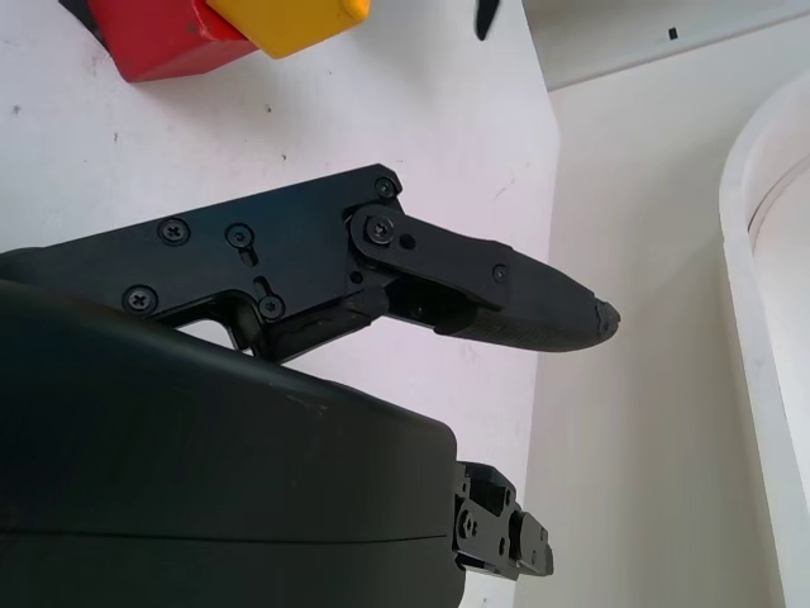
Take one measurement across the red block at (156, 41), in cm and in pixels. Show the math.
Physical size ≈ 5.4 cm
Endpoints: (105, 41), (248, 41)
Apparent size = 248 − 105 = 143 px
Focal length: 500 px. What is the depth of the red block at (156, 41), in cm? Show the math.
Depth = focal length × physical size / apparent size = 500 × 5.4 / 143 = 18.9 cm
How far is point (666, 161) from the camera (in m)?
1.082
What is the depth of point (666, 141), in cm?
111.3
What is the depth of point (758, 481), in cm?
58.4
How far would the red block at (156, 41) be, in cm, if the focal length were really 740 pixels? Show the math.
Depth = focal length × physical size / apparent size = 740 × 5.4 / 143 = 27.9 cm
